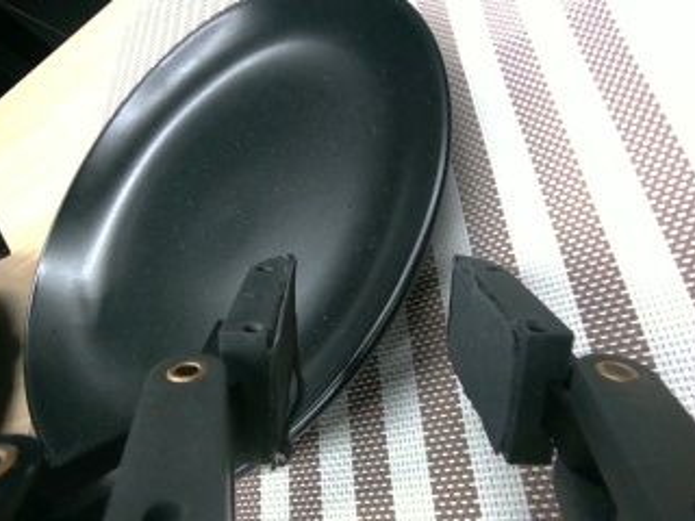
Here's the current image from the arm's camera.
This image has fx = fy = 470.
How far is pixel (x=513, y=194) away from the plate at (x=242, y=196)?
I'd say 0.109 meters.
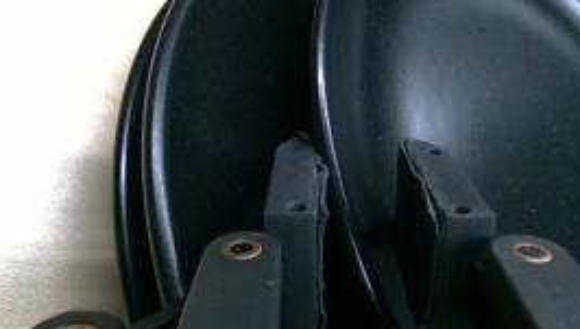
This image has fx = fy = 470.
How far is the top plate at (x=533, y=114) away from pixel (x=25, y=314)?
I'd say 0.185 meters.
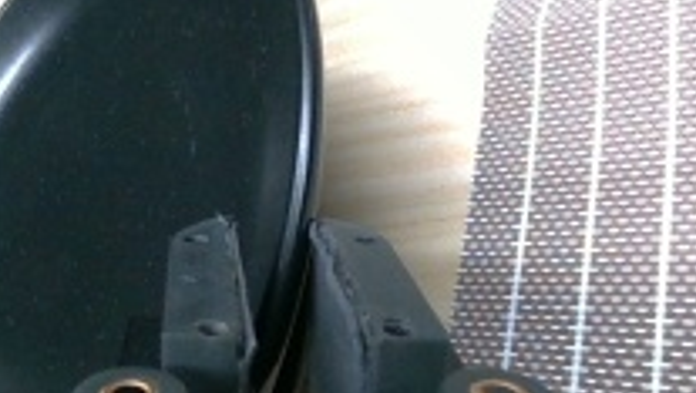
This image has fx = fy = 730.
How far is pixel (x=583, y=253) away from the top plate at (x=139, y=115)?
I'd say 0.124 meters.
